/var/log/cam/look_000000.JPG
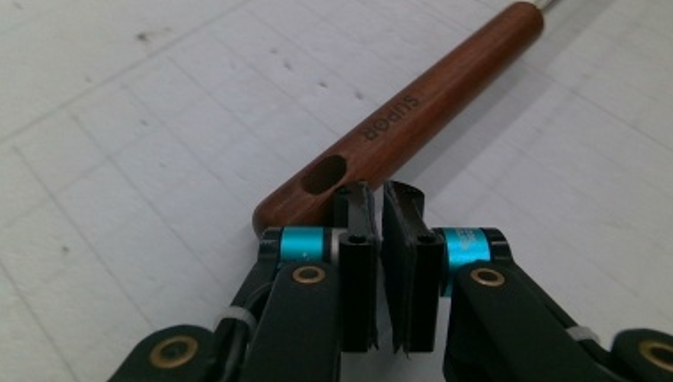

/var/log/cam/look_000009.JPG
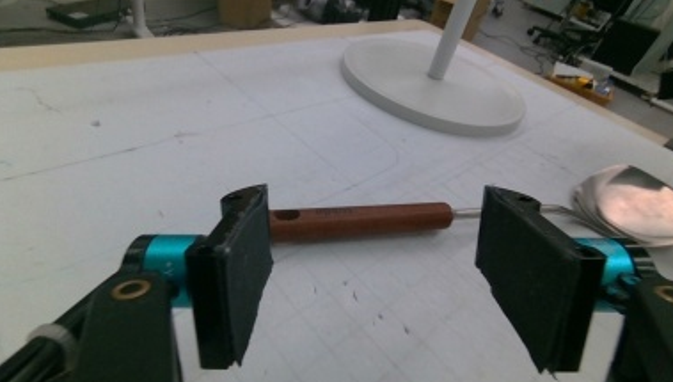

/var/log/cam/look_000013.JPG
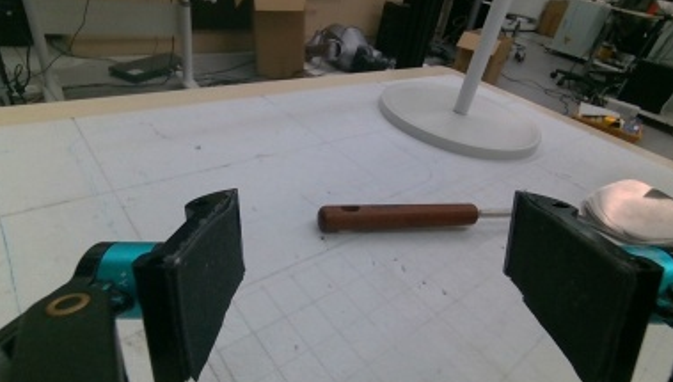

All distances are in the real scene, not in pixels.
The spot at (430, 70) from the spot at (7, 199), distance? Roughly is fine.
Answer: 27 inches.
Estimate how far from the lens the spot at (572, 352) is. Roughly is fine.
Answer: 3 inches.
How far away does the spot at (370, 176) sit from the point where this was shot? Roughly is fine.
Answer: 14 inches.
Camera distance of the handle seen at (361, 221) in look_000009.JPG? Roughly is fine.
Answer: 9 inches.
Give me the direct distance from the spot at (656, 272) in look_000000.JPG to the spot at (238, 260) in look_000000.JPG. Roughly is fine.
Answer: 5 inches.
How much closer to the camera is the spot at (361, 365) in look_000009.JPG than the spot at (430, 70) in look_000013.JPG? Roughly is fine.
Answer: 23 inches.
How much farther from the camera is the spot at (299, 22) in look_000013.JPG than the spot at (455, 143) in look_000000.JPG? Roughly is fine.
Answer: 81 inches.
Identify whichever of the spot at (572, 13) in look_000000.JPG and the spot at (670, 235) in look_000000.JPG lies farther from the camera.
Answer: The spot at (572, 13) in look_000000.JPG.
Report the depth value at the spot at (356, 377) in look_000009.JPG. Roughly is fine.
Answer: 7 inches.
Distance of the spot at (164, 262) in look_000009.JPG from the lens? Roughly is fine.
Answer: 3 inches.
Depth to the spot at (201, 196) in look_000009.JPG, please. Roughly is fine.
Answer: 9 inches.
